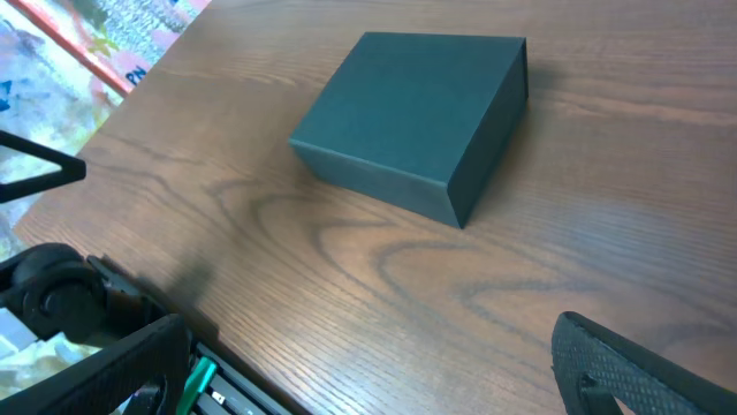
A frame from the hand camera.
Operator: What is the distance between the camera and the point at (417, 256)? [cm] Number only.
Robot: 38
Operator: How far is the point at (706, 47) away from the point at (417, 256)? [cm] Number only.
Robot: 36
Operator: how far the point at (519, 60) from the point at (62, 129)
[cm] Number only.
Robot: 117
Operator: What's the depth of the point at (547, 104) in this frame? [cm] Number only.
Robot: 41
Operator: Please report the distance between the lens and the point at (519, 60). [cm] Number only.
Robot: 36
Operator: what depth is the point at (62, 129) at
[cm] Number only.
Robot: 101
